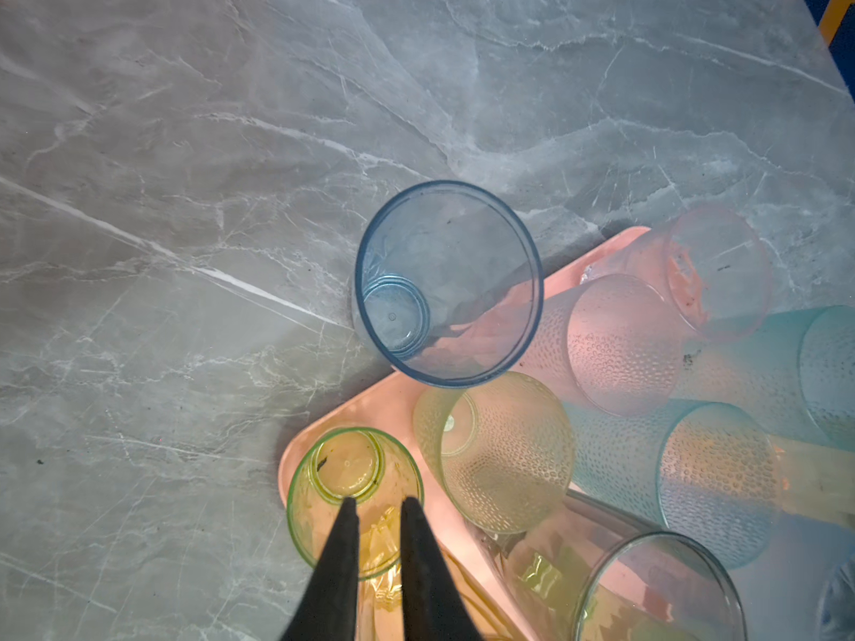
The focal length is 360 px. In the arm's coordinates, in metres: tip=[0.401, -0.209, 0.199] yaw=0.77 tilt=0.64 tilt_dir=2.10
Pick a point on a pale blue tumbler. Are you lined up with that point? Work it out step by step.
Pale blue tumbler: pixel (449, 219)
Going straight down, the gripper lands at: (342, 424)
Error right in the image: about 0.041 m
Error up in the image: about 0.102 m
Image right, in the arm's axes = (cos(yaw), sin(yaw)) = (cos(0.77), sin(0.77)) = (0.718, 0.696)
Image up, in the arm's axes = (-sin(yaw), cos(yaw)) = (-0.696, 0.718)
Move = error right * image right + error up * image up = 0.041 * (0.718, 0.696) + 0.102 * (-0.696, 0.718) = (-0.042, 0.102) m
Goal = tip + move = (0.401, -0.209) + (-0.042, 0.102) = (0.359, -0.107) m
Length of the move = sqrt((-0.042)^2 + 0.102^2) = 0.110 m
Lined up (within 0.02 m)? 0.110 >= 0.02, so no
